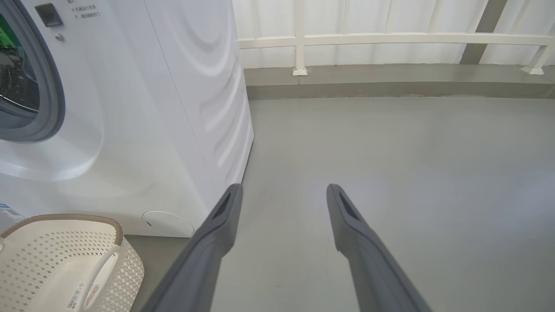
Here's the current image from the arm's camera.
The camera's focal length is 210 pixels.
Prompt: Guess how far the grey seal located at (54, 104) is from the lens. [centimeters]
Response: Estimated at 27.4 centimeters.

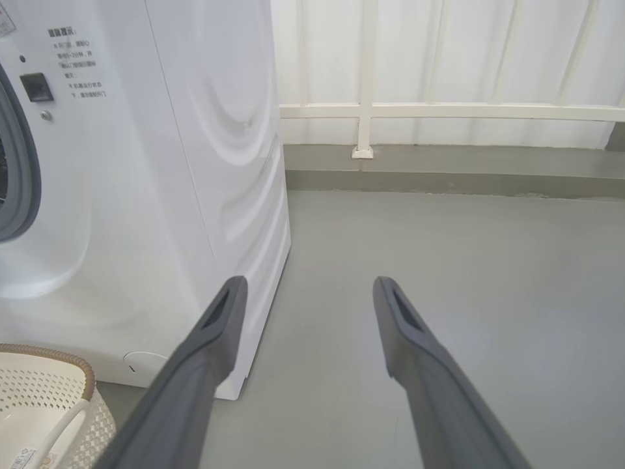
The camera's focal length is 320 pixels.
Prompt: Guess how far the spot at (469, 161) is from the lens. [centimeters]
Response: Estimated at 101.0 centimeters.

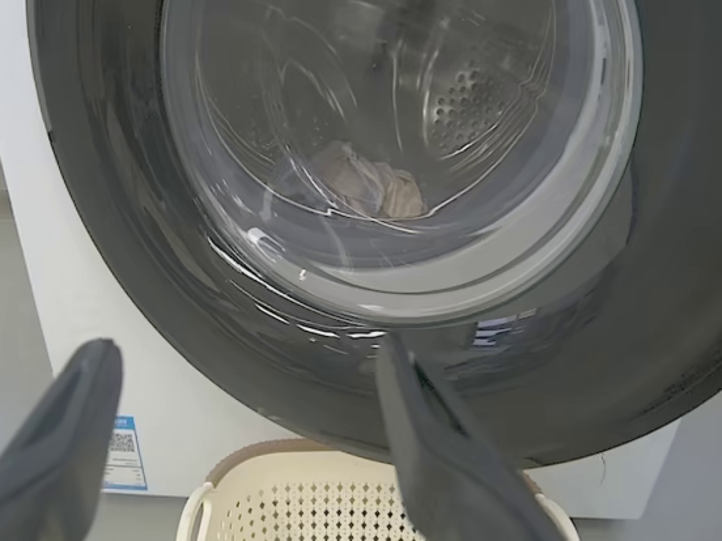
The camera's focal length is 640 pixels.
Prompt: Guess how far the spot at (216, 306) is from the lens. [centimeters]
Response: Estimated at 46.9 centimeters.

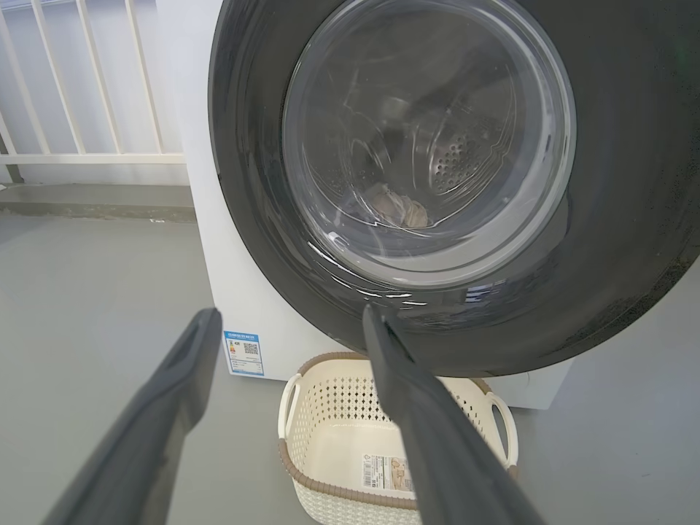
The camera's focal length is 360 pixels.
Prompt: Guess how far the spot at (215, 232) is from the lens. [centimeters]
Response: Estimated at 49.2 centimeters.

